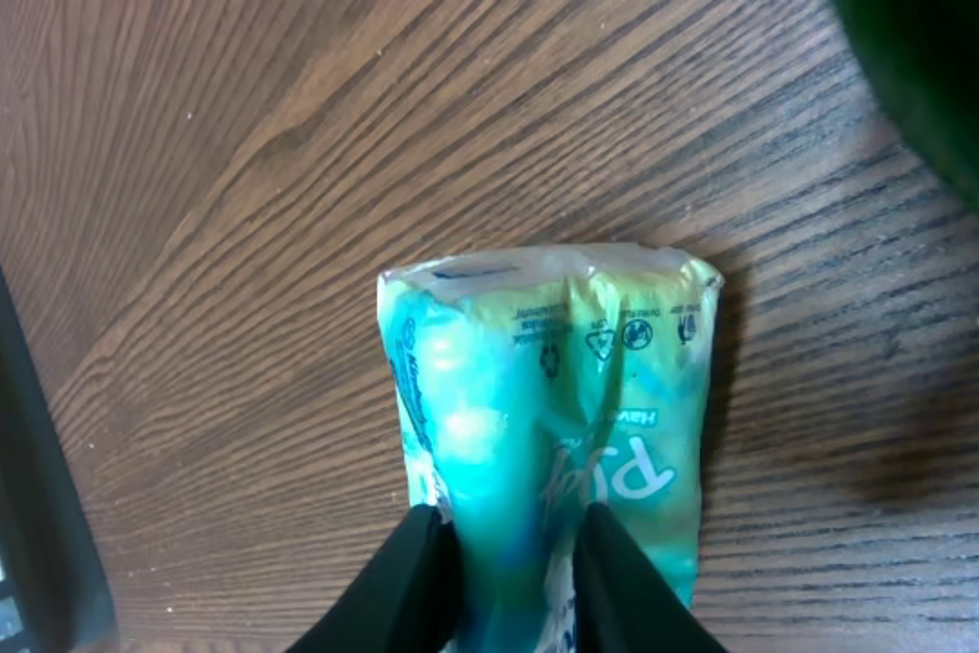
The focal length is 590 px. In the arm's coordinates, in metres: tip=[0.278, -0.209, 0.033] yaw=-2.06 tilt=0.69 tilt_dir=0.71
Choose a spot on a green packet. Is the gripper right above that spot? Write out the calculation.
Green packet: at (548, 338)
Spot straight below the gripper: (489, 536)
Gap right in the picture: about 0.010 m
Gap up in the picture: about 0.035 m
Picture right, in the arm's axes = (cos(yaw), sin(yaw)) = (cos(-2.06), sin(-2.06)) = (-0.470, -0.883)
Picture up, in the arm's axes = (-sin(yaw), cos(yaw)) = (0.883, -0.470)
Move = gap right * picture right + gap up * picture up = 0.010 * (-0.470, -0.883) + 0.035 * (0.883, -0.470) = (0.026, -0.025) m
New position = tip + move = (0.278, -0.209) + (0.026, -0.025) = (0.304, -0.234) m
Length of the move = sqrt(0.026^2 + (-0.025)^2) = 0.036 m
Lined up (within 0.02 m)? 0.036 >= 0.02, so no
